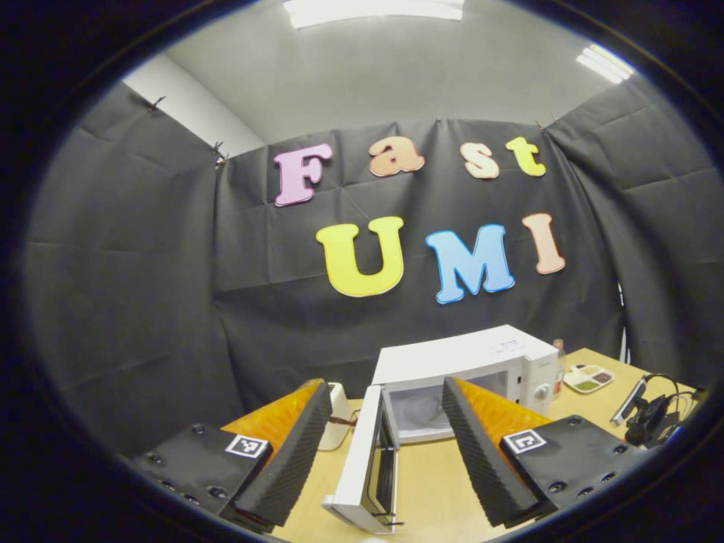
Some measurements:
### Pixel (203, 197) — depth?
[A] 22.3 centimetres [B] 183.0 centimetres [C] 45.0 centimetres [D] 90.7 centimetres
D

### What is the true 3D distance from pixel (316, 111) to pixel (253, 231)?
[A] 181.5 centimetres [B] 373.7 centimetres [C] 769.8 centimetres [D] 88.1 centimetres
A

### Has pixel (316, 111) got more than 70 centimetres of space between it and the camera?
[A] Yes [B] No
A

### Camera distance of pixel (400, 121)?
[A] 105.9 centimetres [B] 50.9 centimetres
A

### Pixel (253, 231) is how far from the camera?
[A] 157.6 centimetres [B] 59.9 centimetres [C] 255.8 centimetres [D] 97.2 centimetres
D

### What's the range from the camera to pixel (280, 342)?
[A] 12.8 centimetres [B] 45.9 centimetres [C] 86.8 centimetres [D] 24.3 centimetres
C

